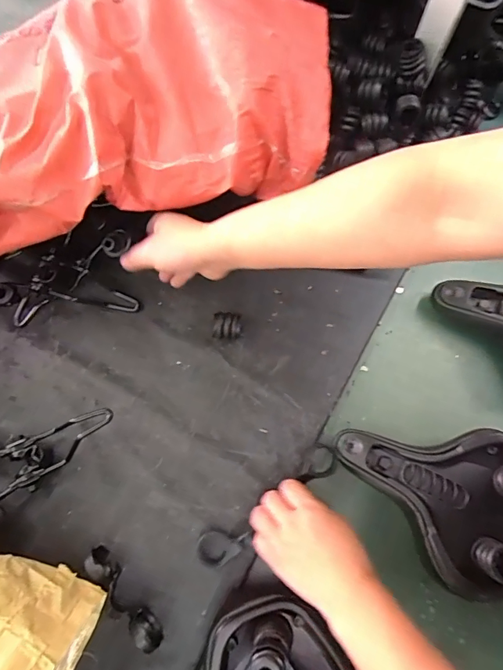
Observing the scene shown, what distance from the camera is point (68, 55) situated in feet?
1.478

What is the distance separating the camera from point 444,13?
1.751 feet

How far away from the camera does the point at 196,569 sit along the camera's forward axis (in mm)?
502

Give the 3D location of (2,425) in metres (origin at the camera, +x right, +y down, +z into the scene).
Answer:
(-0.329, 0.120, 0.557)

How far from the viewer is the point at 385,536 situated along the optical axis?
1.803ft

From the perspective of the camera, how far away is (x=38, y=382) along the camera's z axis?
577mm

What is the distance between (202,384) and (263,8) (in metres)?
0.471

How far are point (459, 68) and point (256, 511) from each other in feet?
2.365

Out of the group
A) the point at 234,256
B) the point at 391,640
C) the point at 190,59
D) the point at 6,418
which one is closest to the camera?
the point at 391,640

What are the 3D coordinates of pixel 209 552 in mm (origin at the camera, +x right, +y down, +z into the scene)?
(-51, 262, 507)

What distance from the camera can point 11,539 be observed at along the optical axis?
0.506 metres

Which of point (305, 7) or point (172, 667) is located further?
point (305, 7)

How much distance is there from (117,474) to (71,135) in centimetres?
40.3

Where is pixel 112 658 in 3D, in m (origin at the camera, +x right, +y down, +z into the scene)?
(-0.156, 0.365, 0.475)

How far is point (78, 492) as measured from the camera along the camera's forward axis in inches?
21.06

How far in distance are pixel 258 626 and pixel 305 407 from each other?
0.252 meters

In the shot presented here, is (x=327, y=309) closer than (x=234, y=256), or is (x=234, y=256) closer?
(x=234, y=256)

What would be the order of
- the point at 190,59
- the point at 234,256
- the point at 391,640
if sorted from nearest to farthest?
1. the point at 391,640
2. the point at 234,256
3. the point at 190,59

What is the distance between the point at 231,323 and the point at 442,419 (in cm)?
32.4

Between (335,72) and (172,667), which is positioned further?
(335,72)

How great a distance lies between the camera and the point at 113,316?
60.4 cm

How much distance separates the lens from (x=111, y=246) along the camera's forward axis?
1.878ft

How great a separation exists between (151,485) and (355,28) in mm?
698
